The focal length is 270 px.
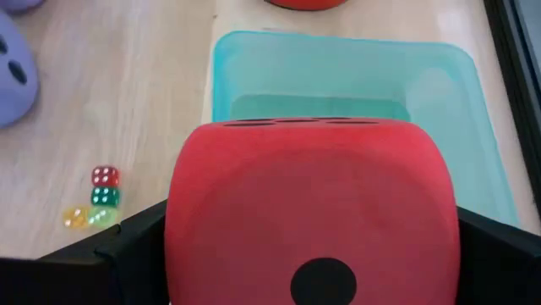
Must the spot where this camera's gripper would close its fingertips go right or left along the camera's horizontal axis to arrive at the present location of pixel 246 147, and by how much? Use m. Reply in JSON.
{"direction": "left", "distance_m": 0.017}

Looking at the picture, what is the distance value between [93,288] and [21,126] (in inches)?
9.02

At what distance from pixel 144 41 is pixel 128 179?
12.7 centimetres

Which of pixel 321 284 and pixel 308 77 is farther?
pixel 308 77

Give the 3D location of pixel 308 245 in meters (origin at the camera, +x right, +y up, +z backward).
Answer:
(0.009, -0.023, -0.069)

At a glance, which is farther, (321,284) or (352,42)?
(352,42)

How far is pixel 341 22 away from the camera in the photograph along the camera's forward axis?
282 mm

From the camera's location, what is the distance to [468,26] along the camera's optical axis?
11.93 inches

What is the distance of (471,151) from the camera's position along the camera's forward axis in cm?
25.7

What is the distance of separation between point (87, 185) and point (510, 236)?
240 mm

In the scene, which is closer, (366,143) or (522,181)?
(366,143)

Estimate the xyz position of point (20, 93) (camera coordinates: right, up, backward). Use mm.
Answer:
(-184, 44, -198)

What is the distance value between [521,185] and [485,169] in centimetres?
3.6

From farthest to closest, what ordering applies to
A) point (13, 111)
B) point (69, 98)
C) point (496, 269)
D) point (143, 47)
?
point (143, 47) → point (69, 98) → point (13, 111) → point (496, 269)

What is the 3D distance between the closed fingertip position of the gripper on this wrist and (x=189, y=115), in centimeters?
15.4

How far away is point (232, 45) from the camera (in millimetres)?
256

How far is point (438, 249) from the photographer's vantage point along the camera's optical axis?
2.75 inches

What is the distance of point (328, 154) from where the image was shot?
0.07m

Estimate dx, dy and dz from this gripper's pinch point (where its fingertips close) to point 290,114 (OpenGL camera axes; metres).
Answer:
(0.005, 0.054, -0.134)

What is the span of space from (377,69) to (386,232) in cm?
23.8

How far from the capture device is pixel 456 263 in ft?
0.24

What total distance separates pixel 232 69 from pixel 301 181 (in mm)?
204

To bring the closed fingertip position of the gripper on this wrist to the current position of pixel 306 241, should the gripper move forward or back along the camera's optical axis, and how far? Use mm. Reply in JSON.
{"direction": "back", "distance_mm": 40}

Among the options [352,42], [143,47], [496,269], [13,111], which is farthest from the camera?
[352,42]

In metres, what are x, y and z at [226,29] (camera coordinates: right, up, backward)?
(-0.044, 0.120, -0.261)

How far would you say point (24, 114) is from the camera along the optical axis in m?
0.21

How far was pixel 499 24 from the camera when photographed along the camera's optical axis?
0.30 m
